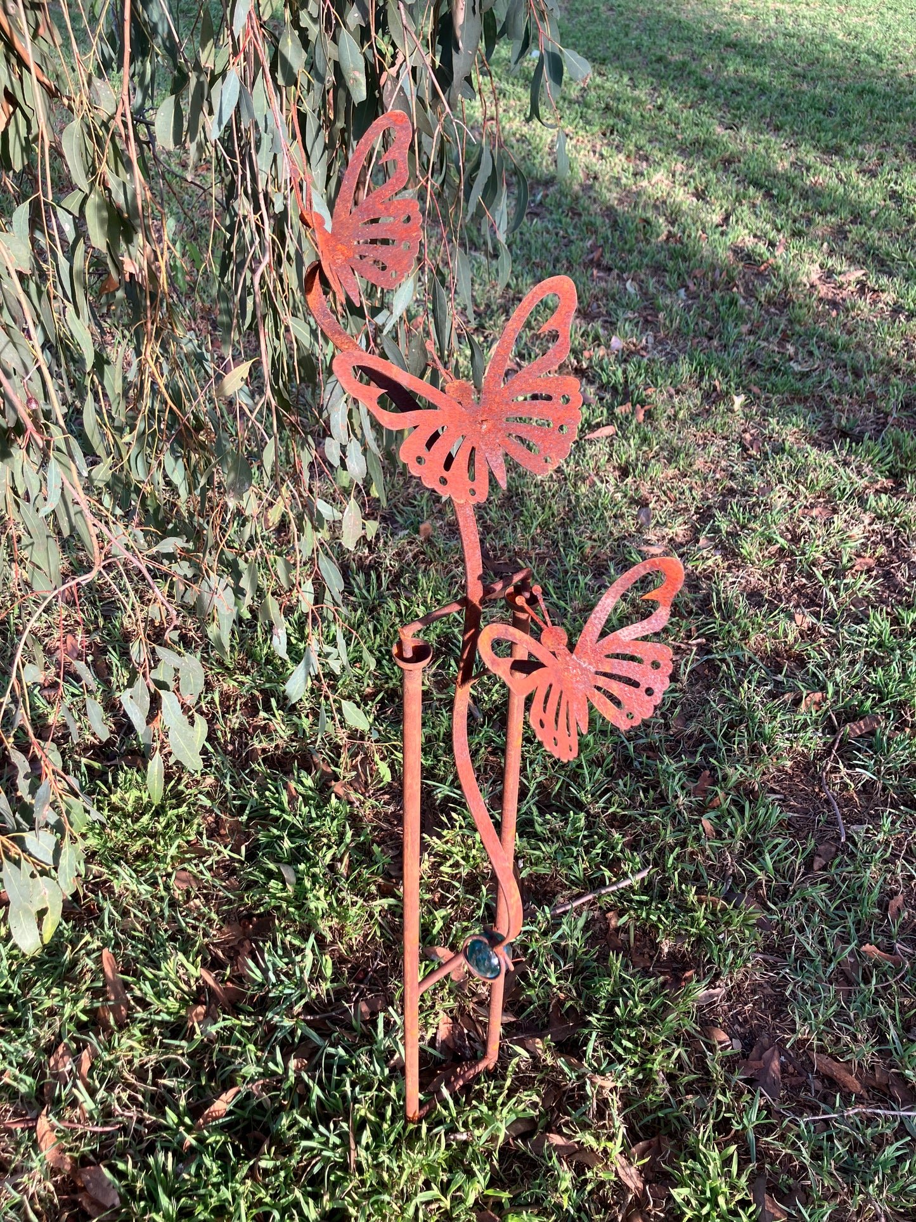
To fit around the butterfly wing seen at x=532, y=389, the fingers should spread 8.4 cm.
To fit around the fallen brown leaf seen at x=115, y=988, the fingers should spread 2.1 cm.
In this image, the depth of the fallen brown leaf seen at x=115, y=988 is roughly 154.2 cm.
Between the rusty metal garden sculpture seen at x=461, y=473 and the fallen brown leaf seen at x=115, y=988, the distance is 89.8 cm.
